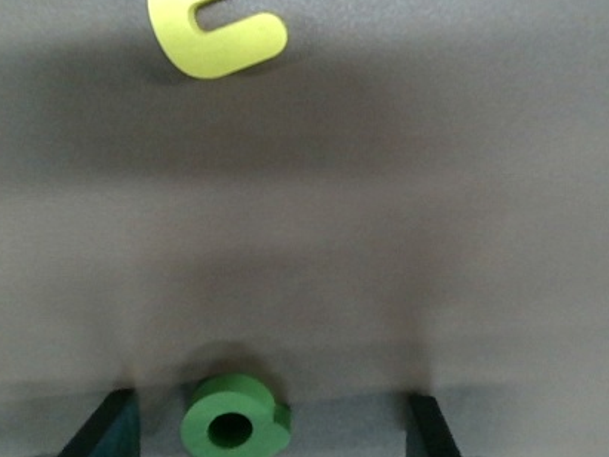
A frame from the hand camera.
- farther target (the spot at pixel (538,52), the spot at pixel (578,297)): The spot at pixel (578,297)
